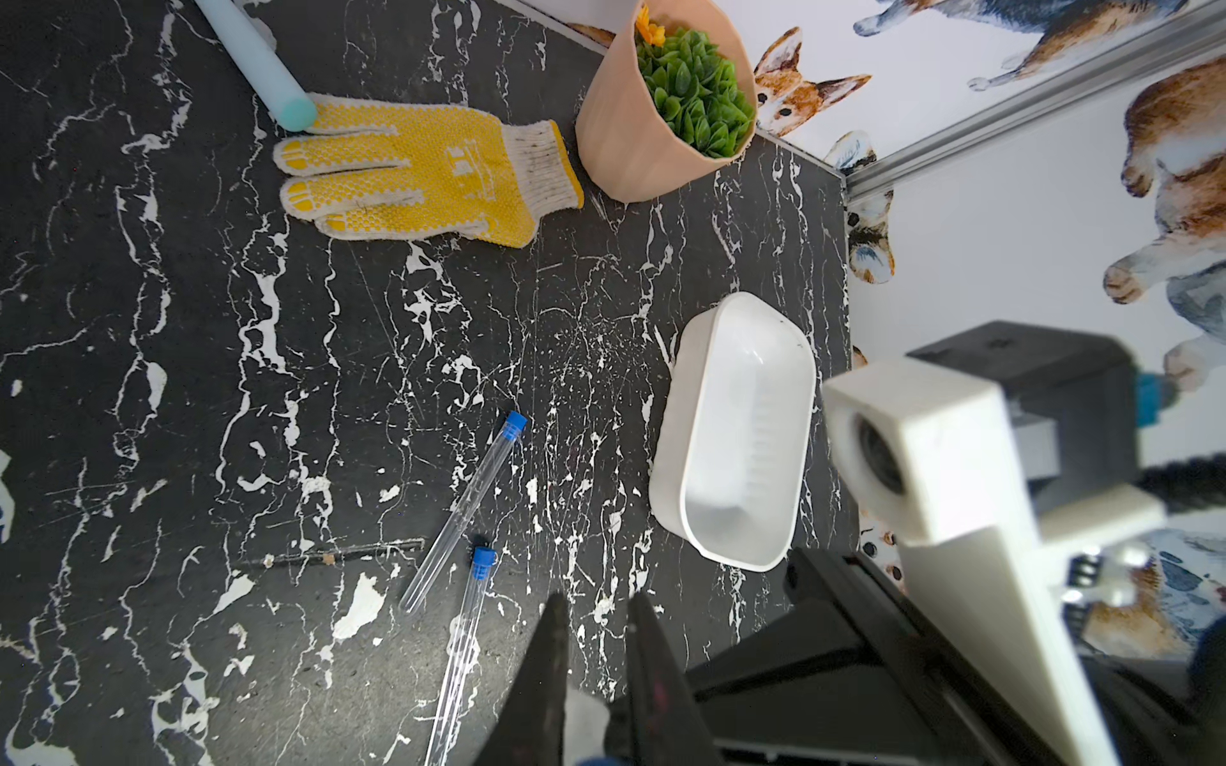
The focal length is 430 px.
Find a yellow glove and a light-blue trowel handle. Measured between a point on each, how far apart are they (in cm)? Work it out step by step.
Yellow glove: at (425, 173), depth: about 32.8 cm
Light-blue trowel handle: at (256, 59), depth: about 27.2 cm
Difference across the image: about 9.6 cm
Depth difference = 32.8 - 27.2 = 5.6 cm
Total distance = sqrt(difference across the image^2 + depth difference^2) = sqrt(9.6^2 + 5.6^2) = 11.1 cm
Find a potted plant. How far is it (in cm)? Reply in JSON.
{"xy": [656, 112], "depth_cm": 31.2}
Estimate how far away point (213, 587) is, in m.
0.263
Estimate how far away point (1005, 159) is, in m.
0.579
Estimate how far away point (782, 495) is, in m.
0.465
